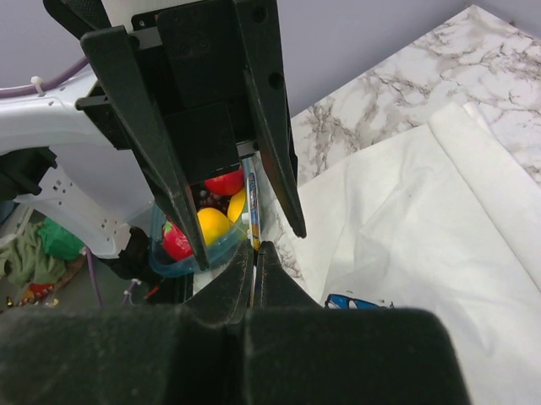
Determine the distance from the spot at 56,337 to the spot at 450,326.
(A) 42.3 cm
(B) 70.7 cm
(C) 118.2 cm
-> (A) 42.3 cm
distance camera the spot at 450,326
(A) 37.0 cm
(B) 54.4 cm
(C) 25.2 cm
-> (A) 37.0 cm
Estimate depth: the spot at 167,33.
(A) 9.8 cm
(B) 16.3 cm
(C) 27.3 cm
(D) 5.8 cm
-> (B) 16.3 cm
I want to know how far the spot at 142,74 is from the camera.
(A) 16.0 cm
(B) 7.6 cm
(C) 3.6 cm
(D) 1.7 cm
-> (A) 16.0 cm
